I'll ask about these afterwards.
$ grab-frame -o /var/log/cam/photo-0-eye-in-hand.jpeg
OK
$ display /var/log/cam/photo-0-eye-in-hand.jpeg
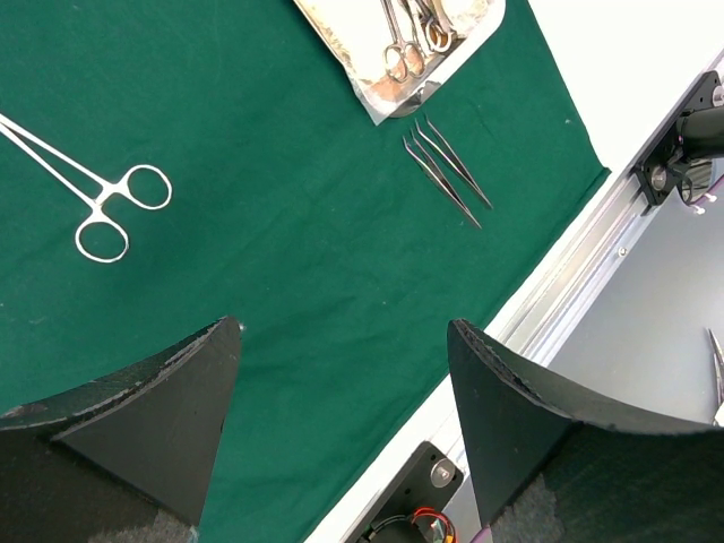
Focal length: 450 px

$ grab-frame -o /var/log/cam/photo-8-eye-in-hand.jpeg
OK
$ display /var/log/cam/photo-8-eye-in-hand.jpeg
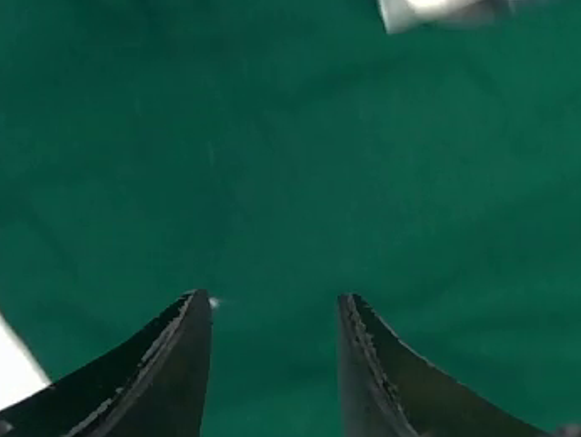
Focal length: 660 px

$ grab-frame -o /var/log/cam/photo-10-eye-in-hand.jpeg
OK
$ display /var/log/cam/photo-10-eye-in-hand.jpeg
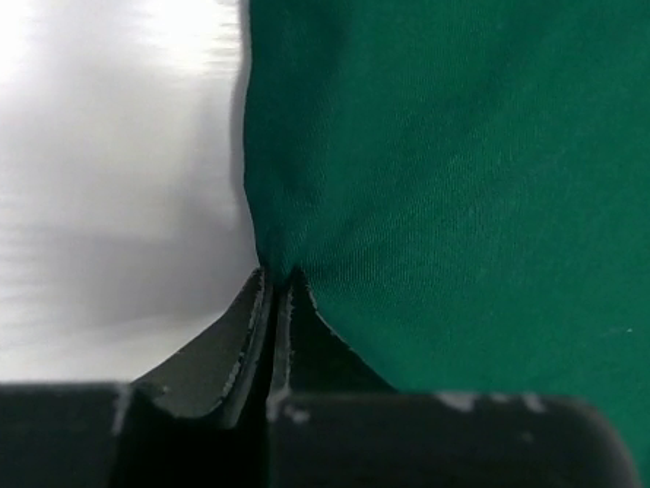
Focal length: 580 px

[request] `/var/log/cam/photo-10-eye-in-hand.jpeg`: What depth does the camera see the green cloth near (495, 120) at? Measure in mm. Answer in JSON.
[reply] {"value_mm": 162}
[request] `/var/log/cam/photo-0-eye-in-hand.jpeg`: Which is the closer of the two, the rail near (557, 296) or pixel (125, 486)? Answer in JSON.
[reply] {"value": "pixel (125, 486)"}
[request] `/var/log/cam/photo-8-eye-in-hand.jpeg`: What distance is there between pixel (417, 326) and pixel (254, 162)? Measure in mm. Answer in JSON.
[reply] {"value_mm": 117}
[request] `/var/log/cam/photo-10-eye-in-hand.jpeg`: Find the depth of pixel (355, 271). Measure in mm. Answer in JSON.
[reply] {"value_mm": 161}
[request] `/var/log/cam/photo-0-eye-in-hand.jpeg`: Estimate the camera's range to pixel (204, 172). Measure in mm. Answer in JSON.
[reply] {"value_mm": 308}
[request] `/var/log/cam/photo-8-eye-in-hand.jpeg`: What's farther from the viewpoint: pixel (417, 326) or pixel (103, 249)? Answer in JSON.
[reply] {"value": "pixel (417, 326)"}
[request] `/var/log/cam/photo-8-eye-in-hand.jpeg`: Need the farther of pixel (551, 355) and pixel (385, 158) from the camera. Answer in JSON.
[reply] {"value": "pixel (551, 355)"}
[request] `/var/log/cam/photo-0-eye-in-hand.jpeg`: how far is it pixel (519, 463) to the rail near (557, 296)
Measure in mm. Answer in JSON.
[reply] {"value_mm": 459}
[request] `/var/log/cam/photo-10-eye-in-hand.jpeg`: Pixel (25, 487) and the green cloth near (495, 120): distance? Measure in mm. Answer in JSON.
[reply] {"value_mm": 154}
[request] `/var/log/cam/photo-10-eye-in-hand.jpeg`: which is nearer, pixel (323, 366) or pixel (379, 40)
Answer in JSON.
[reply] {"value": "pixel (323, 366)"}
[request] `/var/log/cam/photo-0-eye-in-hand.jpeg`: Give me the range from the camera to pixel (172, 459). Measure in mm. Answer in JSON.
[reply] {"value_mm": 96}
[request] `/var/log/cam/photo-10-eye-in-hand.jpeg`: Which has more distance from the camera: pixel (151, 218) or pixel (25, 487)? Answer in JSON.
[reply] {"value": "pixel (151, 218)"}
